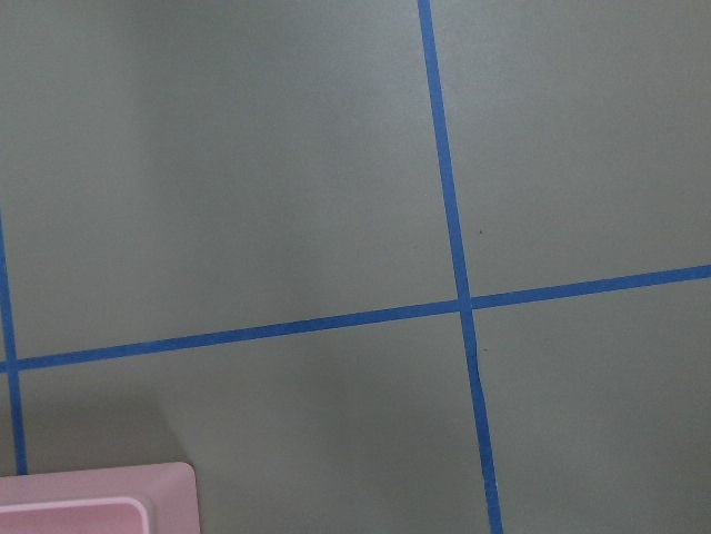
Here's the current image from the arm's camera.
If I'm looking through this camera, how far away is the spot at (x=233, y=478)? The spot at (x=233, y=478) sits 427 millimetres from the camera.
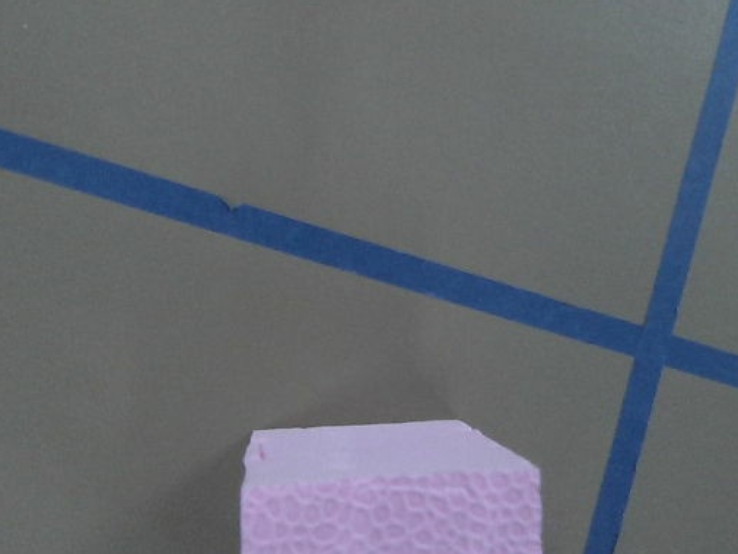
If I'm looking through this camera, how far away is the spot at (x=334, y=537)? The spot at (x=334, y=537) sits 126 millimetres from the camera.
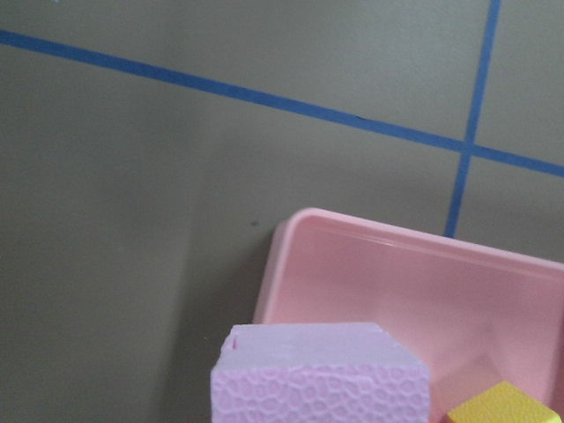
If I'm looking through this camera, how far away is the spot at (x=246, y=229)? The spot at (x=246, y=229) sits 321 millimetres from the camera.
